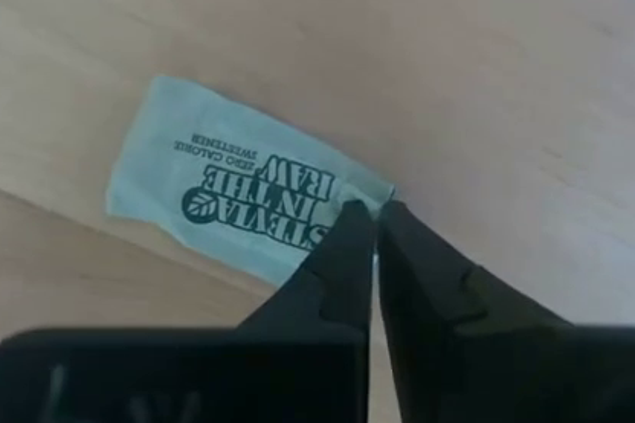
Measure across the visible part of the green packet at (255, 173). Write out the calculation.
Physical span ≈ 3.2 cm
Edges: (218, 259), (278, 122)
Span in the image = √((278 − 218)² + (259 − 122)²) = 150 px
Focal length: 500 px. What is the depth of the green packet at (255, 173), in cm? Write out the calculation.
Depth = focal length × physical span ÷ span in the image = 500 × 3.2 ÷ 150 = 10.7 cm
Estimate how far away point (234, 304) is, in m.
0.11
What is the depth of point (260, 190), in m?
0.10
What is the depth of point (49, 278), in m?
0.11
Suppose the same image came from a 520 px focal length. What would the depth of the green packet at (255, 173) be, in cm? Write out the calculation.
Depth = focal length × physical span ÷ span in the image = 520 × 3.2 ÷ 150 = 11.1 cm
